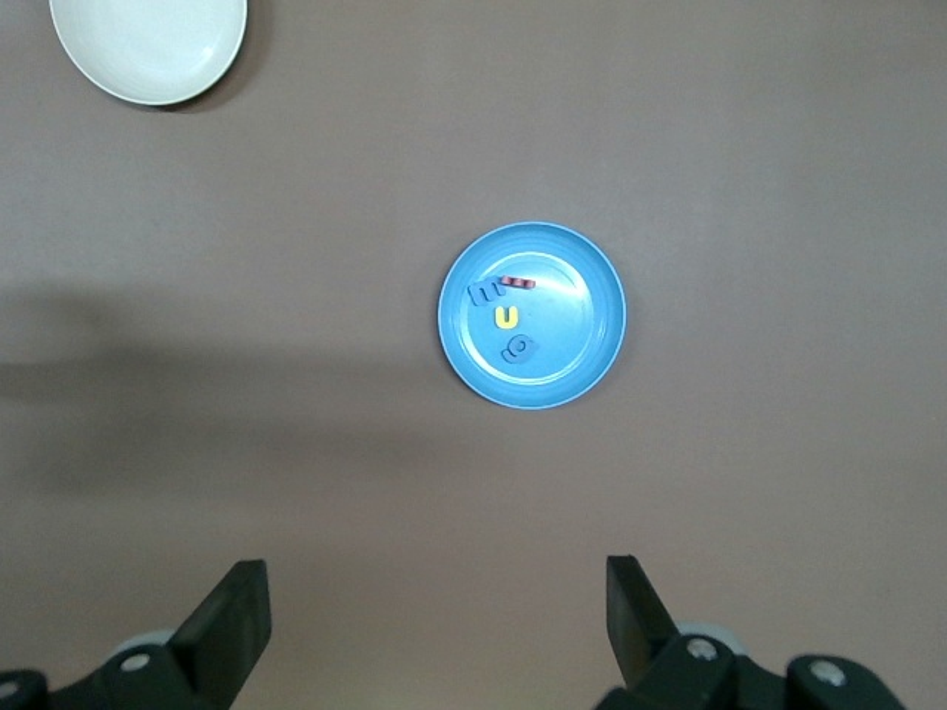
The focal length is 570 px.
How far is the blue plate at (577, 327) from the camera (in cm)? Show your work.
Actual size: about 20.0 cm
Opposite edges: (437, 315), (626, 315)
Size in pixels = 626 - 437 = 189 px
Distance = focal length * actual size / size in pixels = 570 * 20.0 / 189 = 60.3 cm
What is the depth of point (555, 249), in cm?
60.8
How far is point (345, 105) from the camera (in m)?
0.605
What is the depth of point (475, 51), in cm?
59.7
